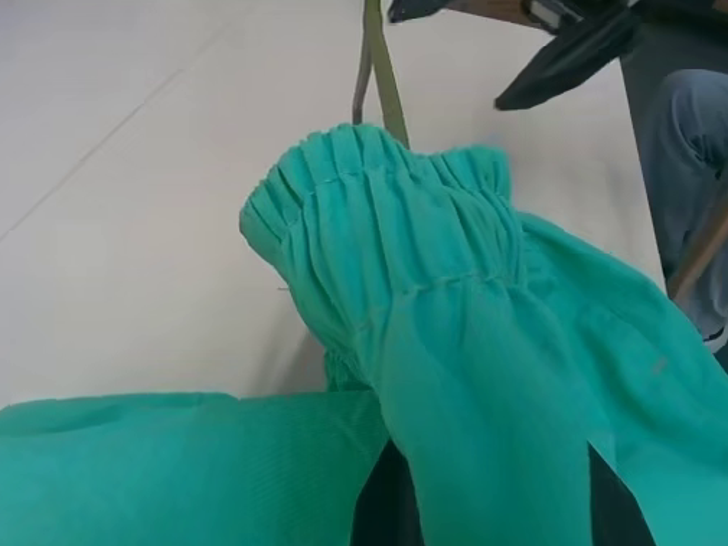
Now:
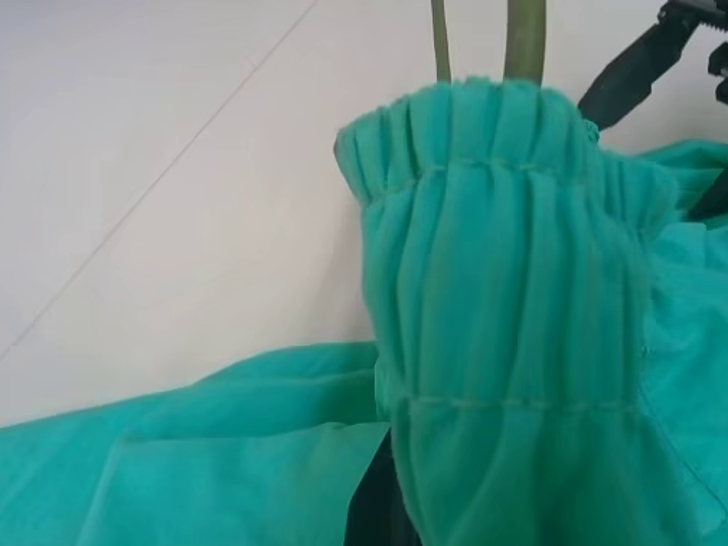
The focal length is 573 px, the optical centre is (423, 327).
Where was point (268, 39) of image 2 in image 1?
[142, 96]
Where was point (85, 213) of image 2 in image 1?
out of view
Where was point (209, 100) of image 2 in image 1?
[74, 154]
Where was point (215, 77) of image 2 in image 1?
[82, 131]
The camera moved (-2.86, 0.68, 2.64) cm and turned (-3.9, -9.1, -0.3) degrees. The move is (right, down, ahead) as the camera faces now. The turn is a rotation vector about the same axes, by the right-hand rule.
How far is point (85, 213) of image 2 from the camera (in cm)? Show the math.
Same point in image 1: out of view, so can't triangulate
Estimated depth: about 29.1 cm
